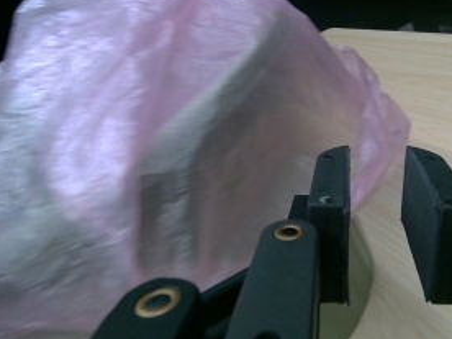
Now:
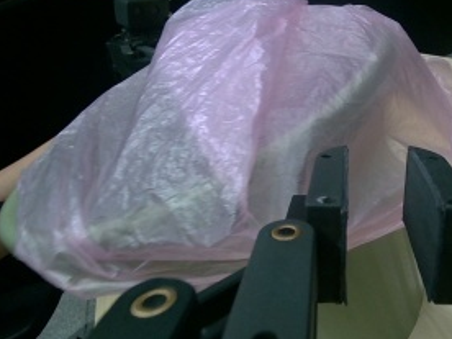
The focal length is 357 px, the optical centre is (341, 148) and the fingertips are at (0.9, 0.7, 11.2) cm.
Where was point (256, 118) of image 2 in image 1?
[138, 124]
